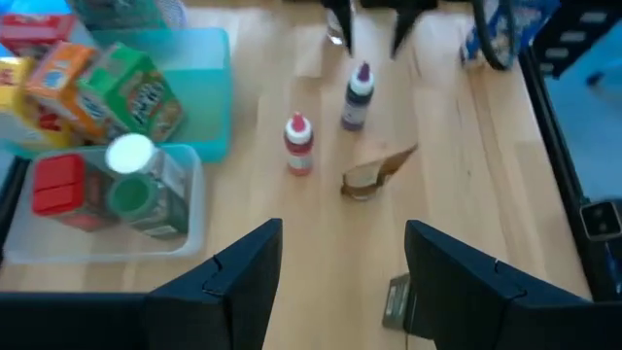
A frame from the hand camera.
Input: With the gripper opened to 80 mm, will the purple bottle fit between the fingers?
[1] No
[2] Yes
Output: 2
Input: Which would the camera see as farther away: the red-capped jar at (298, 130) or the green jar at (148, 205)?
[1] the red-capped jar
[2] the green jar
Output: 1
